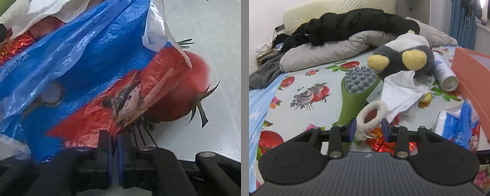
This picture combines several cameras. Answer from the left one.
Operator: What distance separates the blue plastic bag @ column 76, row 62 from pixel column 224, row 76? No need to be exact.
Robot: 11 centimetres
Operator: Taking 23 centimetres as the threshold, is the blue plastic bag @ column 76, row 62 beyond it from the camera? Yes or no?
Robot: No
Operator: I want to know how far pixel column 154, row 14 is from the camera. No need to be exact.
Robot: 16 centimetres
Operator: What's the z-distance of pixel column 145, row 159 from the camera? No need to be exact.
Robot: 11 centimetres
